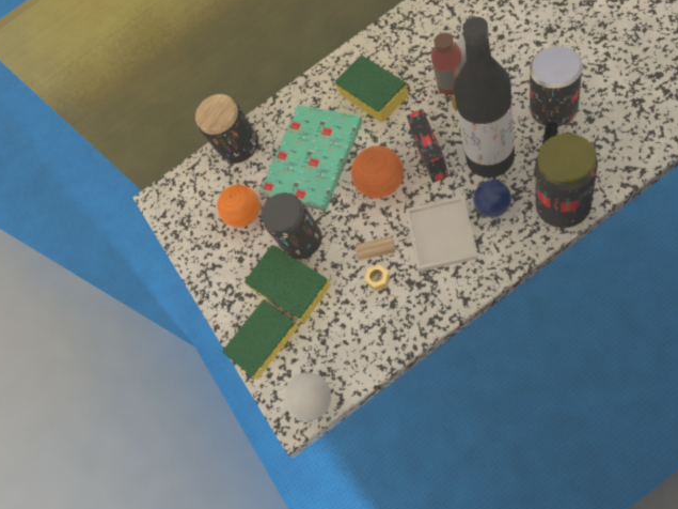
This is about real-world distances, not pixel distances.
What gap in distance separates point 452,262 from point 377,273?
115 mm

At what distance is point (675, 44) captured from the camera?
106.7 cm

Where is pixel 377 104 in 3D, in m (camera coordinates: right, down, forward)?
(0.063, -0.248, 1.122)

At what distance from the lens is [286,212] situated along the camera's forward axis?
39.42 inches

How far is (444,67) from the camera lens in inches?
42.25

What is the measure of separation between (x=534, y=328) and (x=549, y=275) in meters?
0.136

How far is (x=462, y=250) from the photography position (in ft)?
3.347

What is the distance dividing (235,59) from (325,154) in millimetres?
327

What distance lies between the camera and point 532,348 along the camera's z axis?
1543mm

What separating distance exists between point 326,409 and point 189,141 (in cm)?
70.2

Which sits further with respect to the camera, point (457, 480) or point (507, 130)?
point (457, 480)

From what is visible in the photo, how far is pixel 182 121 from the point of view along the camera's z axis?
4.441ft

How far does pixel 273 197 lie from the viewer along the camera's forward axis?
1.017 meters

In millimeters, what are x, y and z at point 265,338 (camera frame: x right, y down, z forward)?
(-110, 125, 1023)

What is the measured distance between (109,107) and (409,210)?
0.586 meters

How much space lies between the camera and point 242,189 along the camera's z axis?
1.098 metres

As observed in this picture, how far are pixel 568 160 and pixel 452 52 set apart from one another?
0.289 meters

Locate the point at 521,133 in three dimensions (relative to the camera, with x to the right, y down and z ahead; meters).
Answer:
(0.290, -0.192, 1.075)

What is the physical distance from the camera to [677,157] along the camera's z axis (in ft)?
3.260
